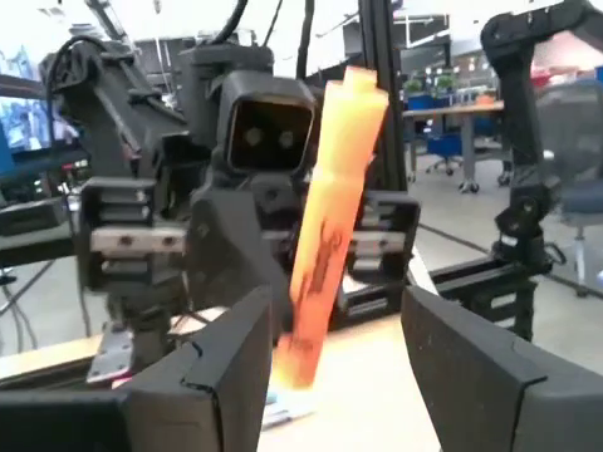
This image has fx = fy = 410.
Can you estimate how far pixel x=495, y=131 is from pixel x=439, y=185? Report lengths in metres. Digits only.
0.95
distance camera pixel x=495, y=131
Report lengths in metres. Digits only.
4.26
Does pixel x=508, y=93 appear closer to the camera than pixel x=363, y=205 in this picture? Return a boolean.
false
